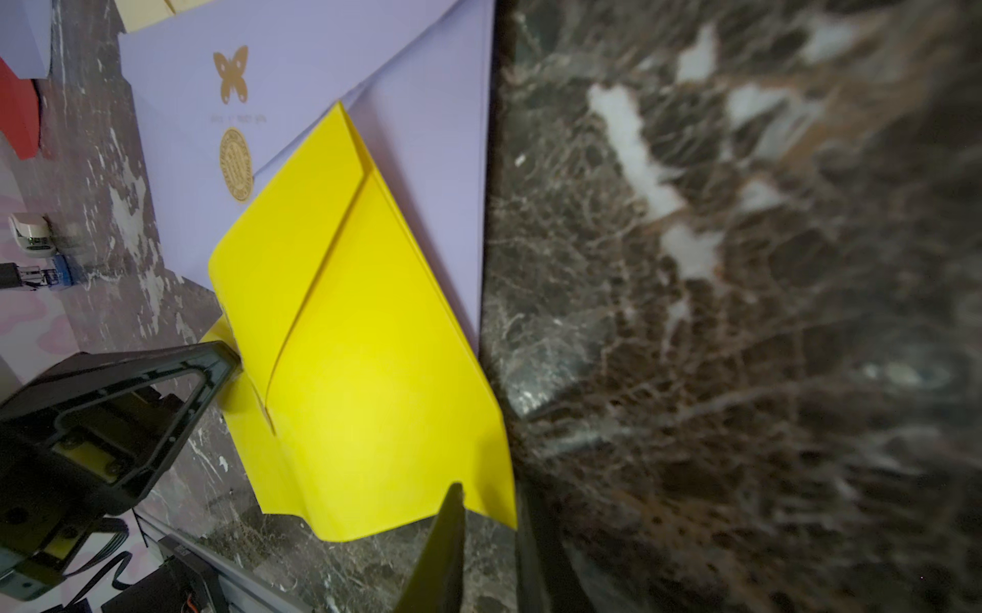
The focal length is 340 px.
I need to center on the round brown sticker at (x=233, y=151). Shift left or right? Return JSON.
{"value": "left"}
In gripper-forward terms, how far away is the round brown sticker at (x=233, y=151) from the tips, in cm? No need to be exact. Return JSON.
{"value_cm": 9}
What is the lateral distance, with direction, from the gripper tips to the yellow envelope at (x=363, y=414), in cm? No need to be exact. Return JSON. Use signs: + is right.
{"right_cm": -4}
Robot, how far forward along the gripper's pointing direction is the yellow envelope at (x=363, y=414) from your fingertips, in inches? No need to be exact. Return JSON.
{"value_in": 1}
